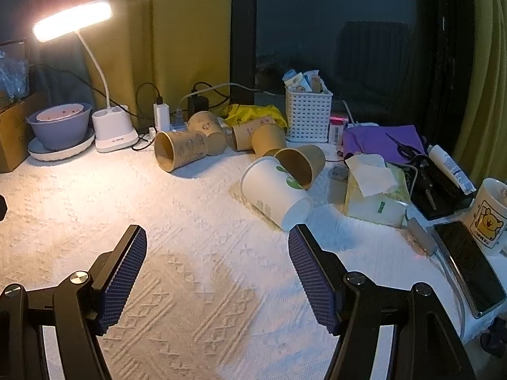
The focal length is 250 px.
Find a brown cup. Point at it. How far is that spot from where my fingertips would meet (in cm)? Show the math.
Where the fingertips would meet: pixel (220, 230), depth ≈ 12.9 cm
Brown cup: pixel (175, 149), depth ≈ 41.9 cm
Ahead = object depth - fingertip depth = 41.9 - 12.9 = 29.0 cm
Right of the fingertips ≈ -7.3 cm
Down from the fingertips ≈ -5.6 cm
Distance = √(ahead² + right² + down²) = √(29.0² + (-7.3)² + (-5.6)²) = 30.4 cm
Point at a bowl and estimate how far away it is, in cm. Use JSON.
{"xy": [59, 134], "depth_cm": 46.5}
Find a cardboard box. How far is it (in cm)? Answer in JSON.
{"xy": [5, 129], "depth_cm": 39.4}
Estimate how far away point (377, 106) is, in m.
0.782
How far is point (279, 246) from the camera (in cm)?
28.3
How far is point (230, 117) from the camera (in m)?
0.554
